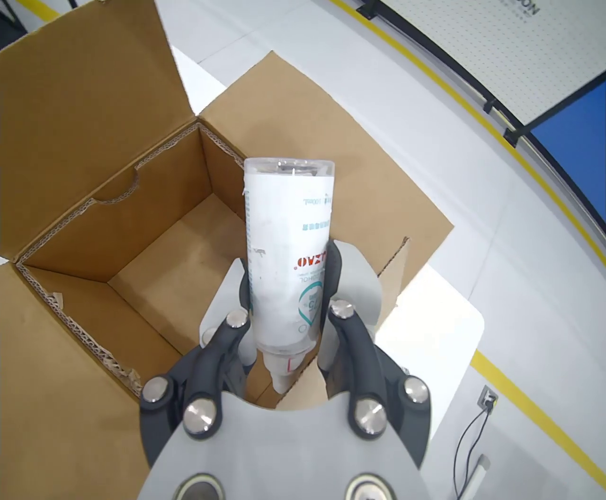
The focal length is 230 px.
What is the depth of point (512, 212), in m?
1.501
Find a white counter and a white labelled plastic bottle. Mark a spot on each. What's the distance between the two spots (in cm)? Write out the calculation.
White counter: pixel (435, 302), depth ≈ 45.1 cm
White labelled plastic bottle: pixel (285, 212), depth ≈ 9.4 cm
Difference across the image ≈ 30.2 cm
Depth difference = 45.1 - 9.4 = 35.7 cm
Distance = √(difference across the image² + depth difference²) = √(30.2² + 35.7²) = 46.8 cm
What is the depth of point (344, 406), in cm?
6.1
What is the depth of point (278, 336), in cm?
11.2
